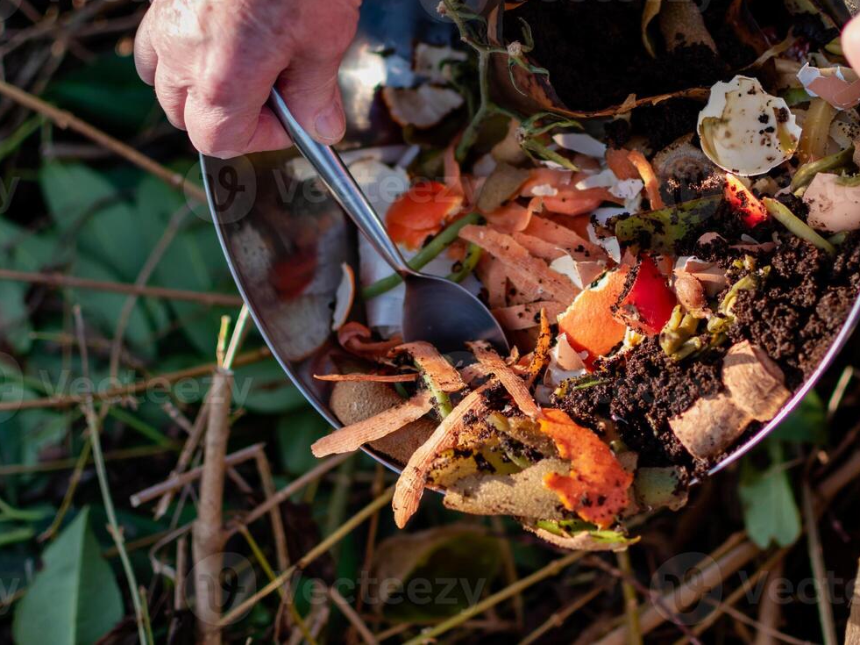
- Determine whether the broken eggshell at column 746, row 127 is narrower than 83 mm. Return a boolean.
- true
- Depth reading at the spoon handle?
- I'd say 453 mm.
